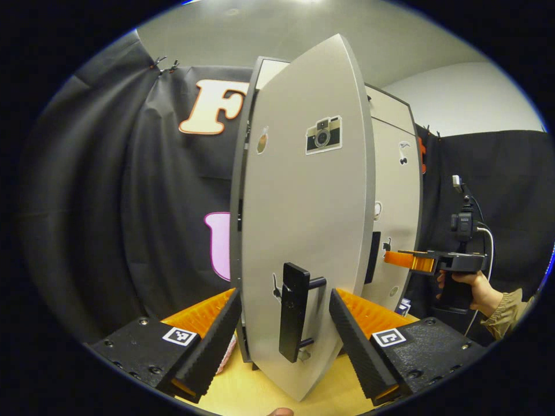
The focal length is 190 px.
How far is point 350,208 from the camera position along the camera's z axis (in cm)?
13.9

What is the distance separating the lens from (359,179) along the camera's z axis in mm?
132

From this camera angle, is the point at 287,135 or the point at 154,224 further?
the point at 154,224

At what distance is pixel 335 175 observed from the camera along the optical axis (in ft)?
0.50

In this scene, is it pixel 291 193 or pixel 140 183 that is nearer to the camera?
pixel 291 193

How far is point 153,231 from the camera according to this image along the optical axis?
54.6cm

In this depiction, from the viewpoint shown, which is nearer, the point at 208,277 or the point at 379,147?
the point at 379,147

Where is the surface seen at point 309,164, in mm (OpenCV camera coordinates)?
(33, -50, 183)

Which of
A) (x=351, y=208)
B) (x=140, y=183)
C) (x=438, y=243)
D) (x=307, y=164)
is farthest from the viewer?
(x=438, y=243)

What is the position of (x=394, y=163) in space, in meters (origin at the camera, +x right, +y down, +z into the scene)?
(0.294, -0.131, 0.388)

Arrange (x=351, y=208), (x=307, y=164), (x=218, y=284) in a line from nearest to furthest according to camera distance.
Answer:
(x=351, y=208)
(x=307, y=164)
(x=218, y=284)

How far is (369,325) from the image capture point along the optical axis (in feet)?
0.25

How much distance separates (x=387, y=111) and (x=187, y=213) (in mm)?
729

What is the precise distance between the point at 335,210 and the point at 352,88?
135 millimetres

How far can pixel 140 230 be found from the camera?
0.52 m

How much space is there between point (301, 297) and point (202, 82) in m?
0.85

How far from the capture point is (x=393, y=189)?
1.272 ft

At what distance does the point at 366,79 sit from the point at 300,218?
2377 mm

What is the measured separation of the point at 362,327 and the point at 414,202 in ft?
1.58

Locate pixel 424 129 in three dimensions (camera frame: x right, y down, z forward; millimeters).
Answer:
(978, -619, 846)

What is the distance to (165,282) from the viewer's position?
1.855ft

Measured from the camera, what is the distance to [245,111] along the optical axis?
0.31 m

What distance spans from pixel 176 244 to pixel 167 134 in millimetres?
450
